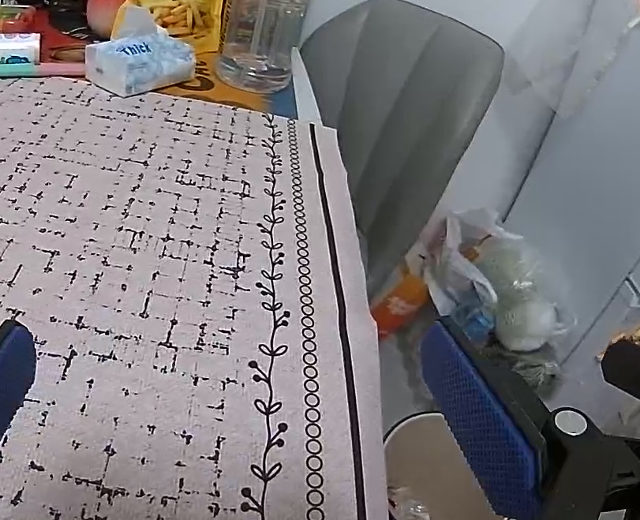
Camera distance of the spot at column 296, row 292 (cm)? roughly 39 centimeters
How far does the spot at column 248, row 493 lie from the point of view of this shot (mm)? roughly 250 millimeters
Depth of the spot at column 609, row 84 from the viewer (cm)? roughly 96 centimeters
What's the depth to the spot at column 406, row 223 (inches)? roughly 34 inches
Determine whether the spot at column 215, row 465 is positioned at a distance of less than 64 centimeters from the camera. yes
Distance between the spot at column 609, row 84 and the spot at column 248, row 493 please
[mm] roughly 1154 millimeters
